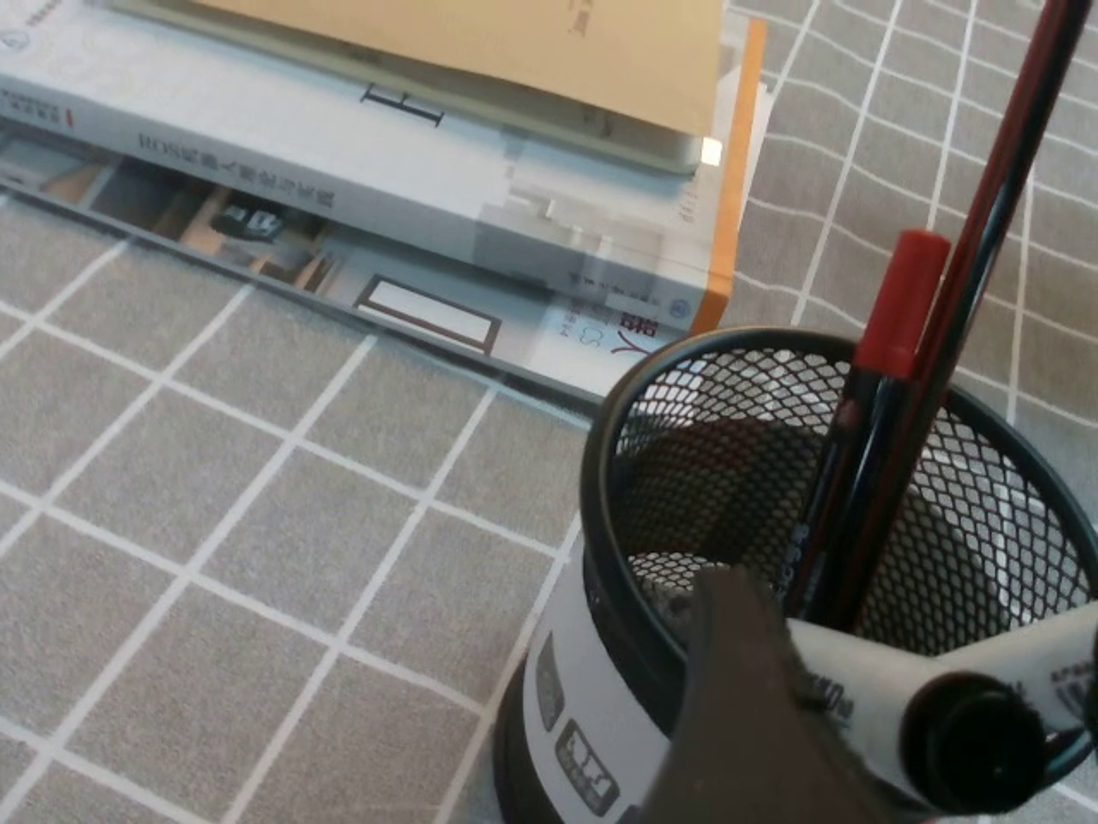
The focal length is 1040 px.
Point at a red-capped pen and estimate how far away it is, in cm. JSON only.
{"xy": [901, 309], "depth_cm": 18.3}
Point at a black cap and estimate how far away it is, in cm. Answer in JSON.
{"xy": [975, 744], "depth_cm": 11.5}
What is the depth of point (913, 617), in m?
0.209
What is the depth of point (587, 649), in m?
0.174
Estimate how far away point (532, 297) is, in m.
0.328
